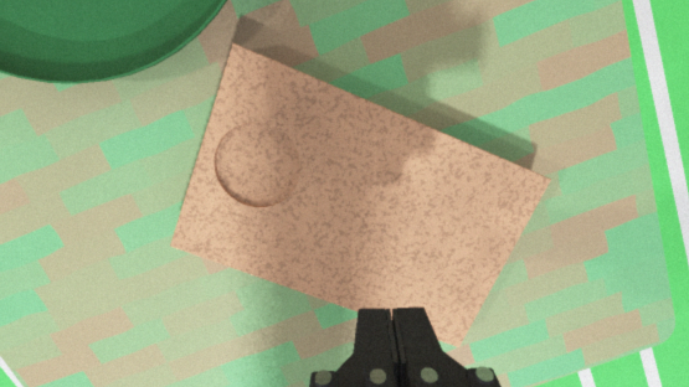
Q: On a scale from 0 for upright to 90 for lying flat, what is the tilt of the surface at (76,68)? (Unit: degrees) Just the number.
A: 57
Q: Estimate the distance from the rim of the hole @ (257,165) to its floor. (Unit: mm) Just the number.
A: 3
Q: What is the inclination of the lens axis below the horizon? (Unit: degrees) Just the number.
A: 77
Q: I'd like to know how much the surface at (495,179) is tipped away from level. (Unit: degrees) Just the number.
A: 0
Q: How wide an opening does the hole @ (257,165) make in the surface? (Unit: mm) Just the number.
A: 45
